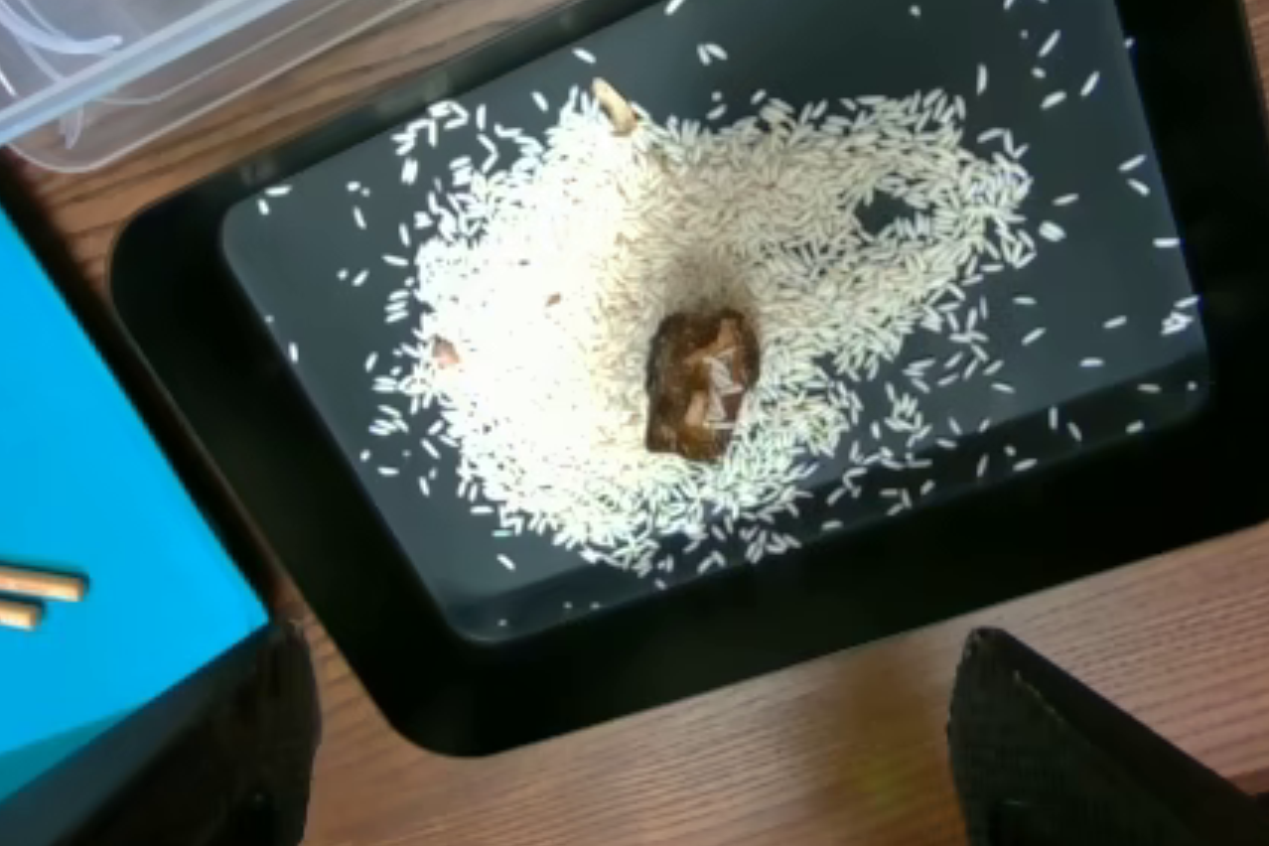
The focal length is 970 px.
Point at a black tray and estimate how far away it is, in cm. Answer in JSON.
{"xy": [495, 668], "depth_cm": 32.1}
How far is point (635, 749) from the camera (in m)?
0.34
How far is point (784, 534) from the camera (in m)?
0.30
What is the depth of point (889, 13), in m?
0.24
